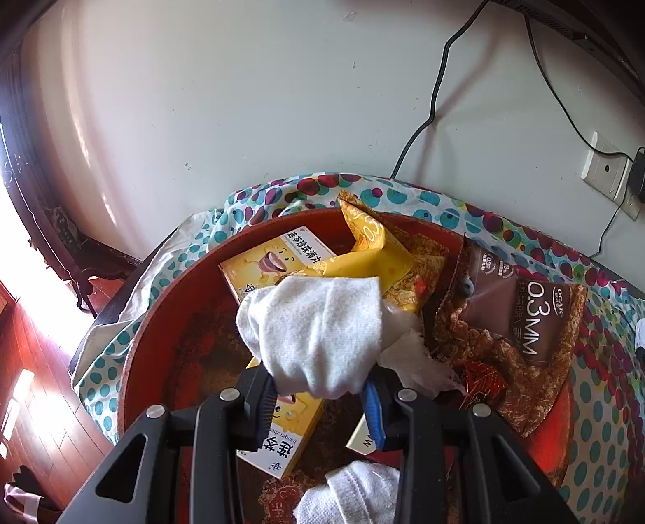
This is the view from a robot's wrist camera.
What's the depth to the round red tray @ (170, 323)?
6.6 inches
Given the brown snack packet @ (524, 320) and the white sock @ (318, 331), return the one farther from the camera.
the brown snack packet
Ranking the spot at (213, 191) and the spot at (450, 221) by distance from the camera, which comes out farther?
the spot at (213, 191)
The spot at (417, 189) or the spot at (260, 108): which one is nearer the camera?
the spot at (417, 189)
